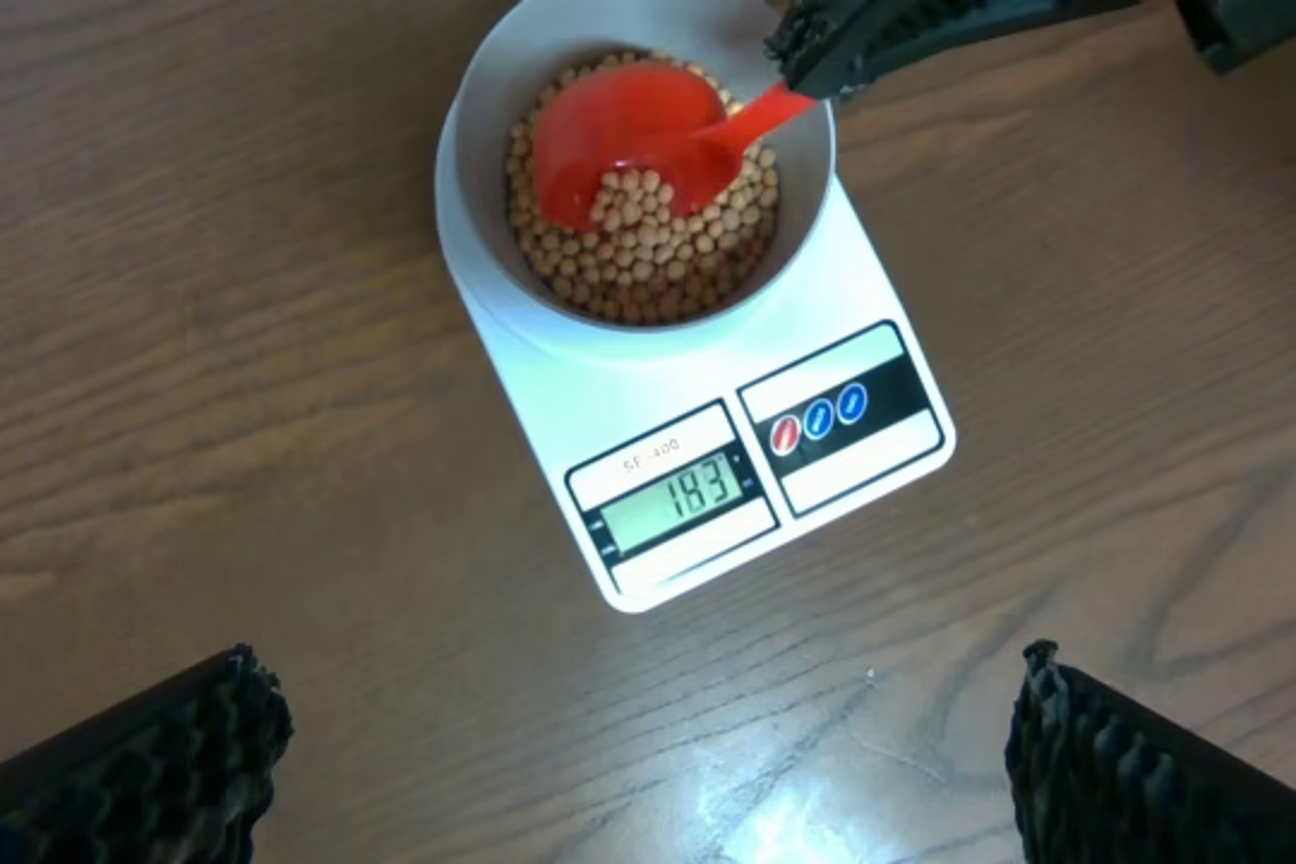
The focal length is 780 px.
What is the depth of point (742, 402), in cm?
29.8
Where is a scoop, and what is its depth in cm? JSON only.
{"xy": [639, 118], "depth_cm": 22.1}
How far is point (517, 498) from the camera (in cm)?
31.5
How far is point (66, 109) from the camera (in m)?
0.323
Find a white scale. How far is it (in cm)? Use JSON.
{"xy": [726, 428], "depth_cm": 29.8}
